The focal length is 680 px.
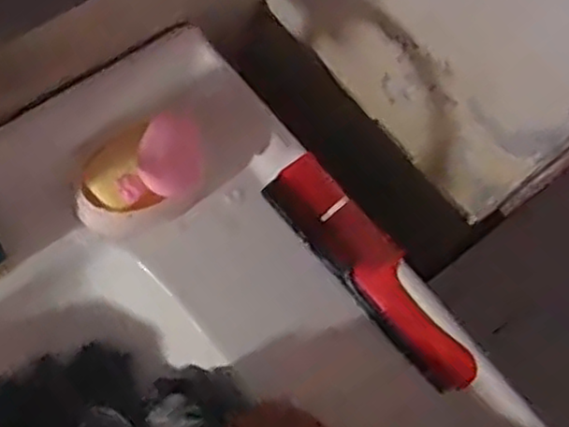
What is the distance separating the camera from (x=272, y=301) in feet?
1.90

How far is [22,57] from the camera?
0.51 m

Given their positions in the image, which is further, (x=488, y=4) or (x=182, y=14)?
(x=182, y=14)

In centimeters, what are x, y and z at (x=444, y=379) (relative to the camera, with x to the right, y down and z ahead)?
(11.7, 12.6, 57.0)

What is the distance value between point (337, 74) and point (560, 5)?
23.3 cm

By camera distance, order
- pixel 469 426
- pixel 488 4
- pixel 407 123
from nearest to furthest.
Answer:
pixel 488 4 → pixel 469 426 → pixel 407 123

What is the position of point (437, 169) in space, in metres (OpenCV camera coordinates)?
(0.126, -0.039, 0.627)

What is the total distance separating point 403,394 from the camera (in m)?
0.57

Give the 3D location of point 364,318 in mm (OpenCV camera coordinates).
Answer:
(60, 84, 583)

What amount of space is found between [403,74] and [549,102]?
12.0cm

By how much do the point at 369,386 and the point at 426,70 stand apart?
25.0 centimetres

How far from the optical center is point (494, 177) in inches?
22.56

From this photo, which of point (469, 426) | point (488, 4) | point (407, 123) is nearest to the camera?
point (488, 4)

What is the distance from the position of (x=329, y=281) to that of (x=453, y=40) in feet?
0.69

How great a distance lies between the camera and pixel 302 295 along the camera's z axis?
0.58 meters

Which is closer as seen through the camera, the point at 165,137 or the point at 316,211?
the point at 165,137

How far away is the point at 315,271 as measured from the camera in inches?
23.18

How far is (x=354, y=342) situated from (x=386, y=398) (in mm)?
47

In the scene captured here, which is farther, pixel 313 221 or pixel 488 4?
pixel 313 221

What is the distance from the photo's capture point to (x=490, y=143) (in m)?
0.56

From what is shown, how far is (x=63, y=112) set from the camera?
658 millimetres

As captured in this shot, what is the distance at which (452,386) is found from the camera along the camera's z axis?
56.9 centimetres

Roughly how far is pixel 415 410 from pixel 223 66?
1.067ft
